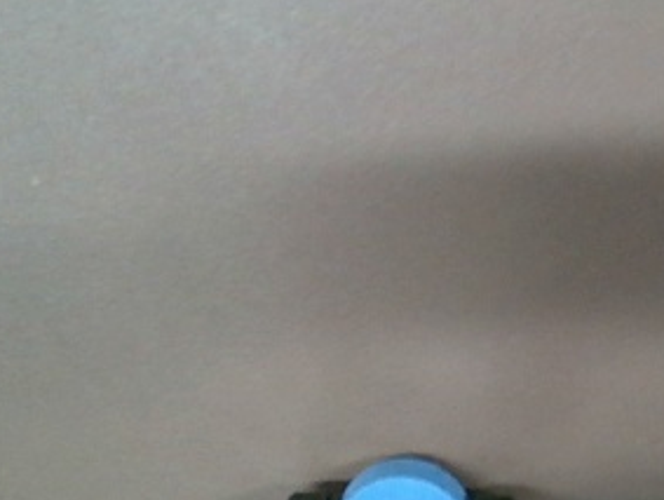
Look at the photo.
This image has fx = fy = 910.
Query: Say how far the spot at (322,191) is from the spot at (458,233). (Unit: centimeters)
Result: 2.4cm.
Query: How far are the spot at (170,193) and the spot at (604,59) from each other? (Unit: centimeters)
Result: 7.6cm.
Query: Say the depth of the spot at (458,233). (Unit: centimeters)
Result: 15.1cm.
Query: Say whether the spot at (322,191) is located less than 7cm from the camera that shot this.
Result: No.
